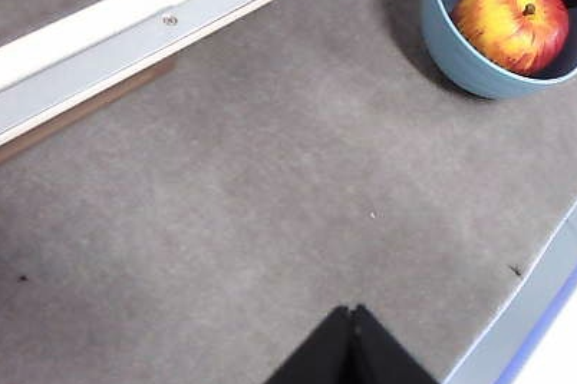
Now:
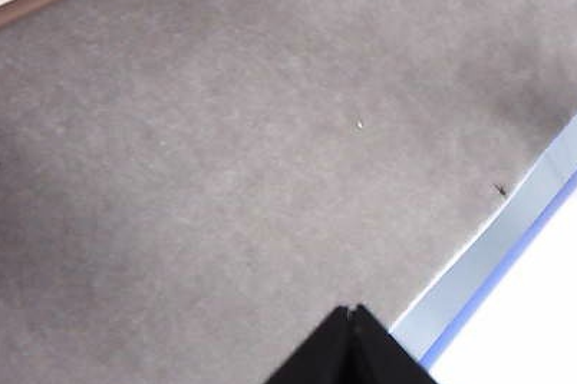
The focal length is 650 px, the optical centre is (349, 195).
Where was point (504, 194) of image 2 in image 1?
[519, 274]
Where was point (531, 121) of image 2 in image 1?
[540, 199]
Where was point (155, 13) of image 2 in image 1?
[173, 123]
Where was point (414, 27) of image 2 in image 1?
[419, 117]
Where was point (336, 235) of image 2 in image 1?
hidden
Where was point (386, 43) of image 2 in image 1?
[394, 134]
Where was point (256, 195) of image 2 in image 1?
[274, 292]
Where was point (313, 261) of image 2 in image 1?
hidden
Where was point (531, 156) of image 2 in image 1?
[543, 235]
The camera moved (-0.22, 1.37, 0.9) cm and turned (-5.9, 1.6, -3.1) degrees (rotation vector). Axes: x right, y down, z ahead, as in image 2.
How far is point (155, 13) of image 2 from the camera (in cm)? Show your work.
In image 1: (173, 123)
Lens distortion: small
Corrected for the turn = (173, 123) rotated by (5.9, -1.6, 3.1) degrees = (156, 43)
Disparity in y = 43 - 13 = 30 px
Pixels from centre = 43 - 195 = -152 px
Depth = (focal length * move down - pixels from centre * move ahead) / disparity = (650 * 1.37 - (-152) * 0.9) / 30 = (890.5 - (-136.8)) / 30 = 1027.3 / 30 = 34.2 cm
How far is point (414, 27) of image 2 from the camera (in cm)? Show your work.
In image 1: (419, 117)
Lens distortion: small
Corrected for the turn = (419, 117) rotated by (5.9, -1.6, 3.1) degrees = (408, 52)
Disparity in y = 52 - 27 = 25 px
Pixels from centre = 52 - 195 = -143 px
Depth = (focal length * move down - pixels from centre * move ahead) / disparity = (650 * 1.37 - (-143) * 0.9) / 25 = (890.5 - (-128.7)) / 25 = 1019.2 / 25 = 40.8 cm
